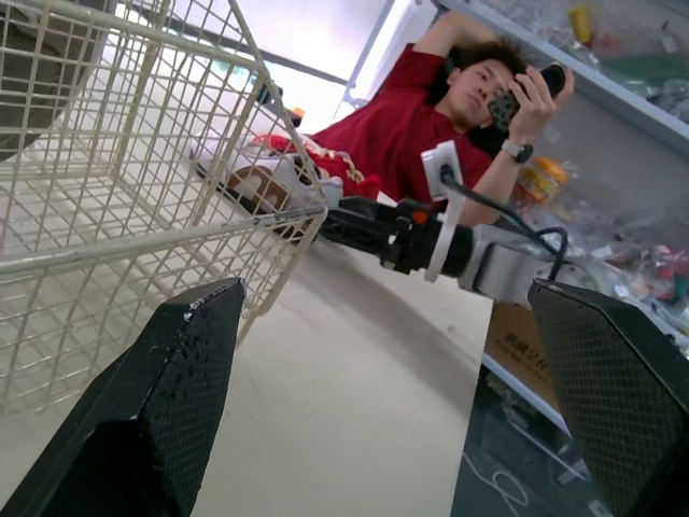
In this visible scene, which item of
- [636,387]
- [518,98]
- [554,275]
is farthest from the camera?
[518,98]

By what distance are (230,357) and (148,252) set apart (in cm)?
6.4

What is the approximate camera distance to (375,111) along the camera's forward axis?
3.385ft

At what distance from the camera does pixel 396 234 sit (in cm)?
36.2

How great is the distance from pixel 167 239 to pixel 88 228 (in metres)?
0.154

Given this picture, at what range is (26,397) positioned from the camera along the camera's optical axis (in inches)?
6.67

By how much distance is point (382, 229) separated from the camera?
0.359 metres

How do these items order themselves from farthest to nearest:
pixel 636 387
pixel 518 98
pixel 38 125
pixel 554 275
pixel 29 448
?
pixel 518 98 → pixel 554 275 → pixel 38 125 → pixel 29 448 → pixel 636 387

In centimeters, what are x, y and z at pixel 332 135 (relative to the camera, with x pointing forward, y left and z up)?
(100.9, 3.2, 29.2)

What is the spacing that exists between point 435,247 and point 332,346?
0.127 meters

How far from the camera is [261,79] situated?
0.215m

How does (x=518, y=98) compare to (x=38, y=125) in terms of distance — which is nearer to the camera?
(x=38, y=125)

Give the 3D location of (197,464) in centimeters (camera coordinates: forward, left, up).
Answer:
(7.3, 2.6, -3.6)

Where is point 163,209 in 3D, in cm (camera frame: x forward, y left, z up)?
(32.4, 14.0, 3.7)

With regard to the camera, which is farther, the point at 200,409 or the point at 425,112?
the point at 425,112

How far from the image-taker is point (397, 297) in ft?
1.393

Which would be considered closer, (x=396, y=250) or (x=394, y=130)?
(x=396, y=250)

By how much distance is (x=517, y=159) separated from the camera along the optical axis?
0.832 meters

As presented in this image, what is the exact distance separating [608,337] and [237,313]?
2.91 inches

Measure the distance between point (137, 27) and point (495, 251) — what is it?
11.97 inches

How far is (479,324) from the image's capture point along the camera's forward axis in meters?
0.478

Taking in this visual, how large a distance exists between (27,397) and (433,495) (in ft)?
0.703

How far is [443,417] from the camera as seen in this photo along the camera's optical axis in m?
0.313
